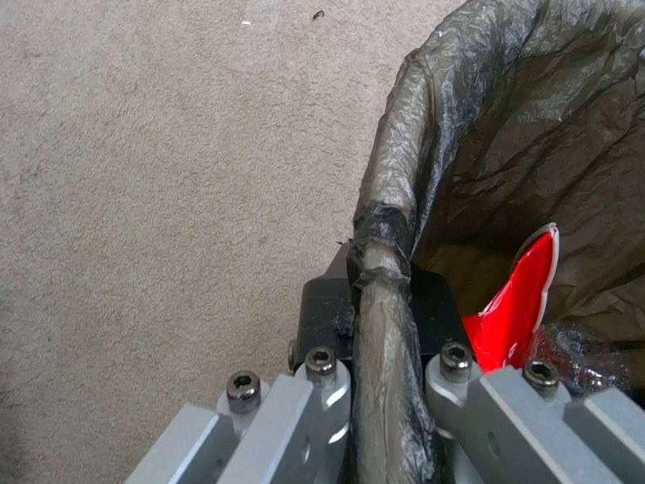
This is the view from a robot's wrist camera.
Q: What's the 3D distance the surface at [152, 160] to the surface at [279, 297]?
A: About 7.8 in.
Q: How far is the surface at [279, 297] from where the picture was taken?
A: About 16.6 in.
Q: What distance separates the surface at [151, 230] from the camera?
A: About 17.7 in.
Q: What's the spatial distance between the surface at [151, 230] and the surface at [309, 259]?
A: About 6.9 in.
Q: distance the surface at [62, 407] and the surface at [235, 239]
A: About 7.9 in.
